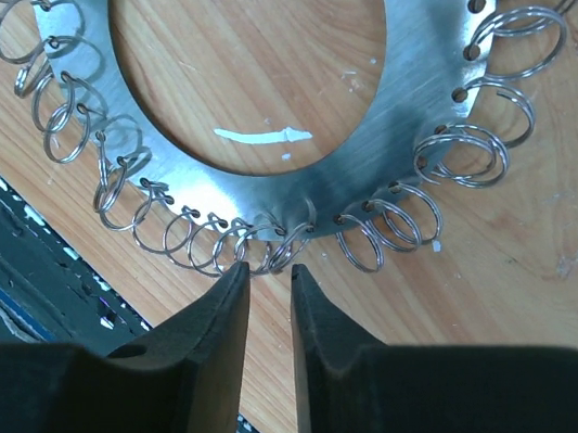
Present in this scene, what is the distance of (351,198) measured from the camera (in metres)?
0.14

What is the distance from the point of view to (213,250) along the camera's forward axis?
173mm

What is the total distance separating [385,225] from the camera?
15.0 centimetres

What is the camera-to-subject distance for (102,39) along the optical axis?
0.14 m

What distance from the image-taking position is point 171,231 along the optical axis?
174 mm

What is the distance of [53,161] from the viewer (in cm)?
16.8

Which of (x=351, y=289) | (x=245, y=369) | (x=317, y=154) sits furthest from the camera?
(x=245, y=369)

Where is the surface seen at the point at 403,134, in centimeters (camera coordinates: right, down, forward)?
(3.5, -2.5, 12.9)

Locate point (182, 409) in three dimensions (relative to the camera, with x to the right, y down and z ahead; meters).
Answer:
(-0.014, 0.025, 0.054)

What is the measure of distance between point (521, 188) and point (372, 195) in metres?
0.05

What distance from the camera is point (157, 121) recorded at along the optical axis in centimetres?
15.1

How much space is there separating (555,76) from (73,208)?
0.18m

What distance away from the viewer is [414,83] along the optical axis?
0.399 feet

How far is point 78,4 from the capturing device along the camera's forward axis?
0.13 m

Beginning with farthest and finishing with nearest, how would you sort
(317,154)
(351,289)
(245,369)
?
(245,369)
(351,289)
(317,154)

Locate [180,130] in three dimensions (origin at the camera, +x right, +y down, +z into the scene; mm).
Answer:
(-39, -31, 151)

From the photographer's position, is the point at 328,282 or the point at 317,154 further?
the point at 328,282

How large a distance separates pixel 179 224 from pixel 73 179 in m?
0.05

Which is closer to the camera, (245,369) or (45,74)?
(45,74)

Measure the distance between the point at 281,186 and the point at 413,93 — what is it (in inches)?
2.08

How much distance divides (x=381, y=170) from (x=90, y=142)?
110 millimetres

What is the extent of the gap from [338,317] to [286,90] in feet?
0.25
